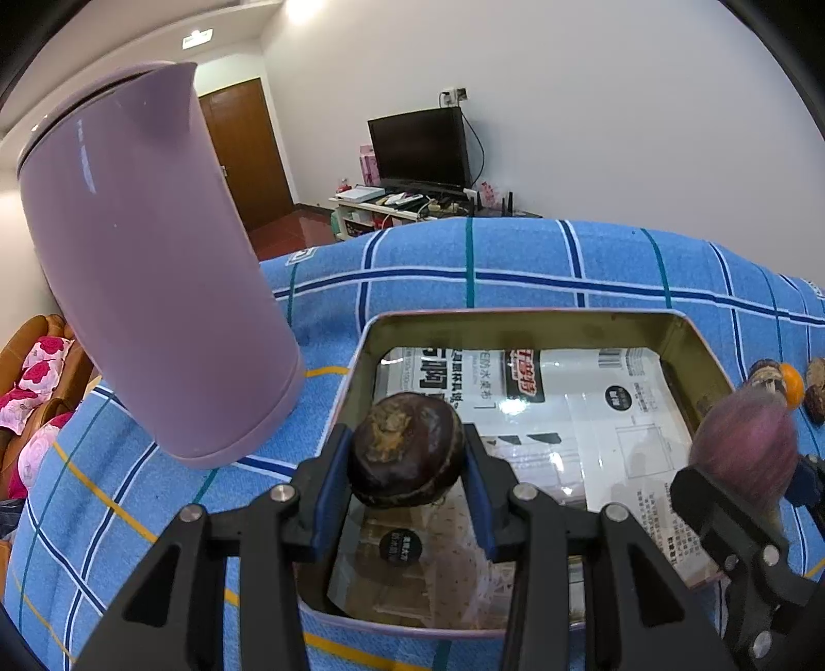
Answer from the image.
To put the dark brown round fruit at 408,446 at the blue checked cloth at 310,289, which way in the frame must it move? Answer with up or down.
up
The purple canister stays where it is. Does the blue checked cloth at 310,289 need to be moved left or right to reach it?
left
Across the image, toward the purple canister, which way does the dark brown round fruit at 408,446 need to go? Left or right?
left
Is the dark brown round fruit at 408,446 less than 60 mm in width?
yep
